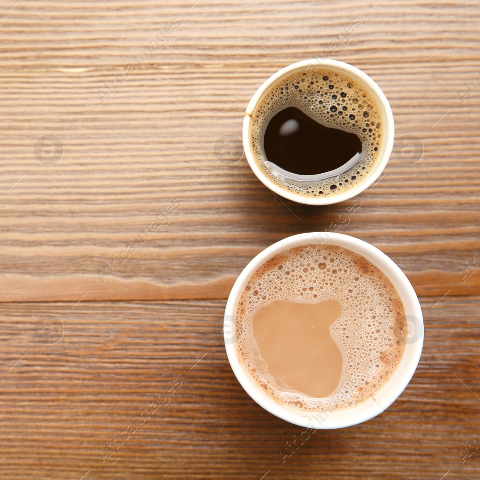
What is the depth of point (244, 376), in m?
0.497
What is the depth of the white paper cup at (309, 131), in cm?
50.3
